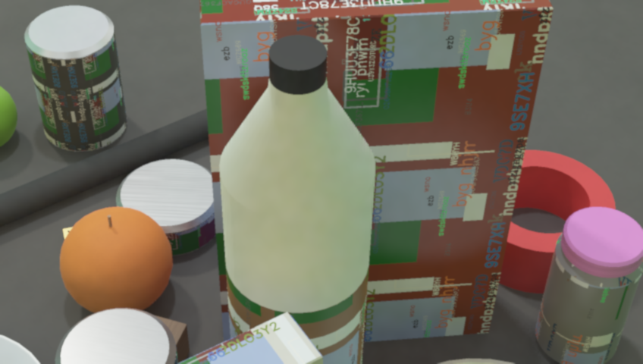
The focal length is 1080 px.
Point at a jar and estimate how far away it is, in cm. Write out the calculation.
Position in the image: (590, 286)
Edge pixels: (548, 276), (633, 297)
Size in the image = √((633 − 548)² + (297 − 276)²) = 88 px
True size ≈ 5.9 cm
Distance = focal length × true size / size in the image = 1080 × 5.9 / 88 = 72.4 cm
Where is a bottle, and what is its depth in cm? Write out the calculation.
Position in the image: (299, 208)
Edge pixels: (222, 193), (372, 203)
Size in the image = √((372 − 222)² + (203 − 193)²) = 150 px
True size ≈ 8.4 cm
Distance = focal length × true size / size in the image = 1080 × 8.4 / 150 = 60.5 cm
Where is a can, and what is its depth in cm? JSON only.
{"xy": [174, 201], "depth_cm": 86.4}
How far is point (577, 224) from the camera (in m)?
0.739
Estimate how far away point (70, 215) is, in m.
0.899
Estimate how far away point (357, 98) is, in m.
0.643
